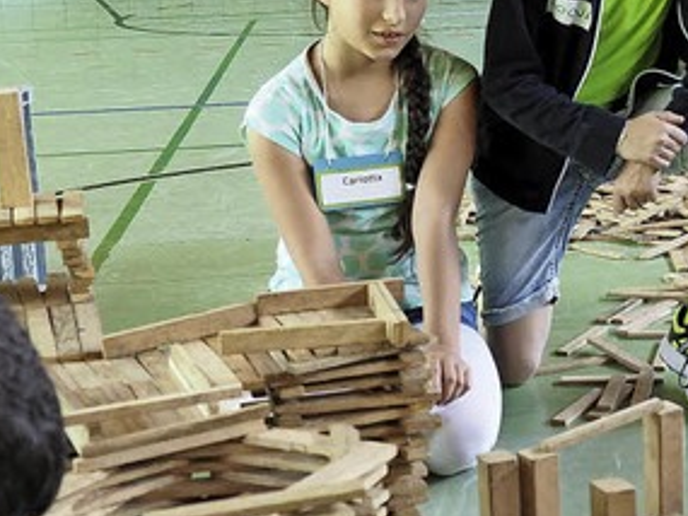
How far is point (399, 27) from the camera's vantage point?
125 inches

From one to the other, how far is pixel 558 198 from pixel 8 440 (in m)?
2.39

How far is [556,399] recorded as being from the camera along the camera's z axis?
376 cm

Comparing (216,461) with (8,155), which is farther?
(8,155)

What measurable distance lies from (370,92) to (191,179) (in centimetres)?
305

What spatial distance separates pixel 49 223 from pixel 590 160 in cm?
124

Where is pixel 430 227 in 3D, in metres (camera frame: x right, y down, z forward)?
(0.18, -0.06, 3.24)

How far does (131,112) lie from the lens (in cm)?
816

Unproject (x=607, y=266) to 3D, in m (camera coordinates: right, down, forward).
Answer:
(0.84, 0.03, 4.91)

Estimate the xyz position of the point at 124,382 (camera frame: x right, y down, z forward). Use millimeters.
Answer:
(-335, 190, 2390)

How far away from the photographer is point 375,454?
80.1 inches

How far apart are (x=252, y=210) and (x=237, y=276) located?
92 cm

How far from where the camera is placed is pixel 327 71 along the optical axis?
3.40m

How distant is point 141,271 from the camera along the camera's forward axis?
5.01m

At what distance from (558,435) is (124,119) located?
16.4ft

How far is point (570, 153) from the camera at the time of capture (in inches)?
136

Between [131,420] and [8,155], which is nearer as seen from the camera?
[131,420]

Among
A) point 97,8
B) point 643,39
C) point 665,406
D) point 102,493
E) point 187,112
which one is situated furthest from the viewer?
point 97,8

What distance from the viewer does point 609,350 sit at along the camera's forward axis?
13.2ft

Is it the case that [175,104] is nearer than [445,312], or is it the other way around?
[445,312]

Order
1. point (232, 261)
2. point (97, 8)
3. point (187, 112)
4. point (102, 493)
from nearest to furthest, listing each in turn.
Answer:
point (102, 493) → point (232, 261) → point (187, 112) → point (97, 8)

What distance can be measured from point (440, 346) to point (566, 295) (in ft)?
5.14

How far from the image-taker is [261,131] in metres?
3.36
